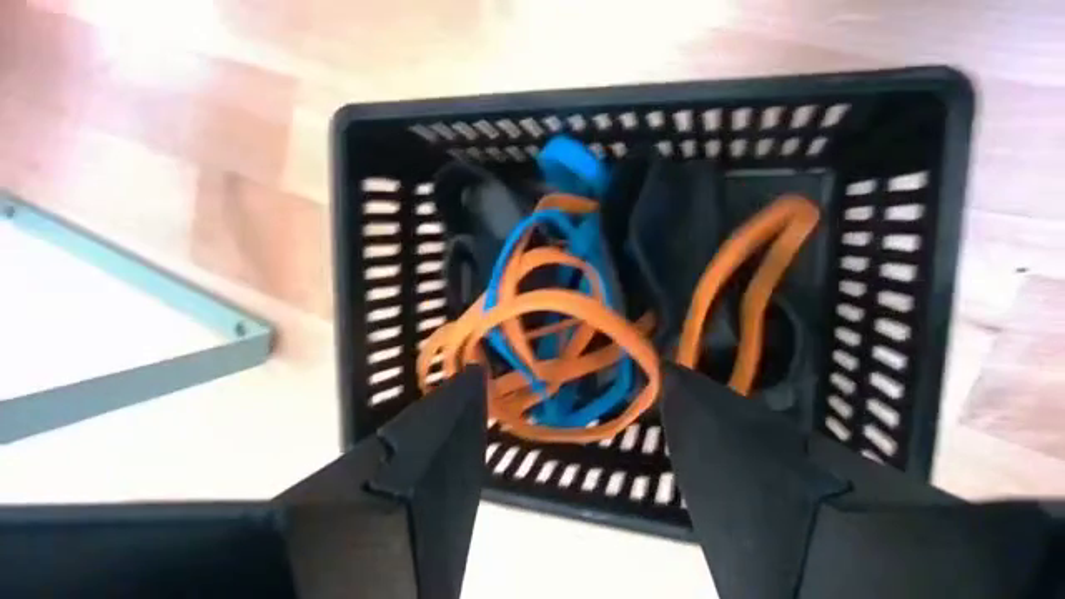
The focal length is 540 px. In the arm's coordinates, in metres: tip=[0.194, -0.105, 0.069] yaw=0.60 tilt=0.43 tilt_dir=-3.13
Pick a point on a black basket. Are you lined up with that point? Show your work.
Black basket: pixel (852, 138)
Where the gripper would land: (624, 347)
Gap right in the image ≈ 0.054 m
Gap up in the image ≈ 0.054 m
Image right, in the arm's axes = (cos(yaw), sin(yaw)) = (cos(0.60), sin(0.60)) = (0.825, 0.565)
Image up, in the arm's axes = (-sin(yaw), cos(yaw)) = (-0.565, 0.825)
Move = gap right · image right + gap up · image up = 0.054 · (0.825, 0.565) + 0.054 · (-0.565, 0.825) = (0.014, 0.075) m
New position = tip + move = (0.194, -0.105) + (0.014, 0.075) = (0.208, -0.030) m
Distance to move = √(0.014² + 0.075²) = 0.076 m
Lined up (within 0.02 m)? 0.076 ≥ 0.02, so no
